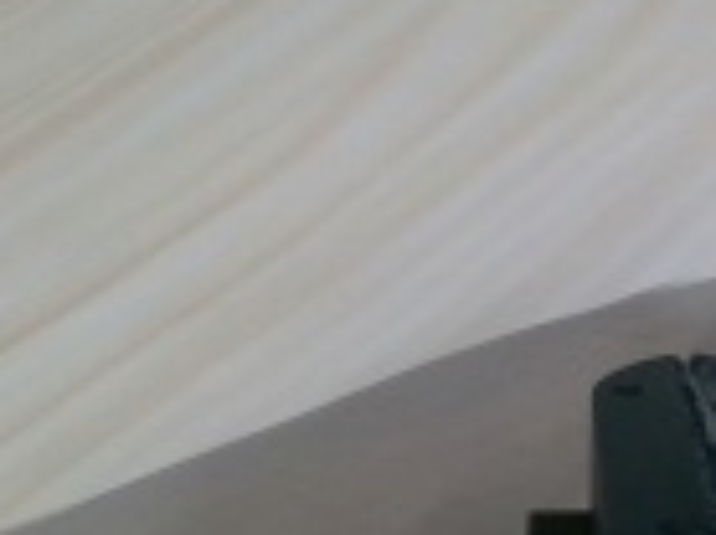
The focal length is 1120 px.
**Question:** In this picture, how far from the camera is the surface at 260,228? Tell me briefly.
**Answer:** I'd say 195 mm.

**Question:** Checking: how far is the surface at 100,496 from my camera right now? Tell me briefly.
**Answer:** Maybe 169 mm.

**Question:** Is the surface at 7,192 farther from the camera than the surface at 342,465, or is it the other way around? Tell me briefly.
**Answer:** The surface at 7,192 sits farther back.

**Question:** What is the depth value of the surface at 48,264? Tell me briefly.
**Answer:** Depth: 196 mm.

